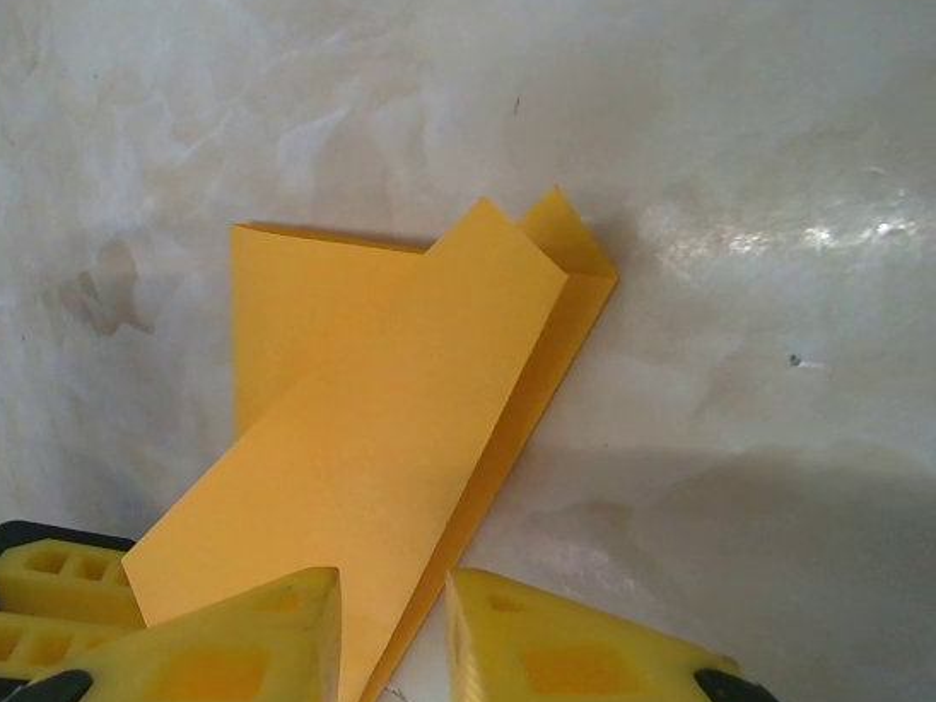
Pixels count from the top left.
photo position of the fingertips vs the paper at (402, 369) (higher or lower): Lower
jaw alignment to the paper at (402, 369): Right 1 mm and up 27 mm
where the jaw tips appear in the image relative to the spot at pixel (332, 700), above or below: Above
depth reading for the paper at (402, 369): 97 mm
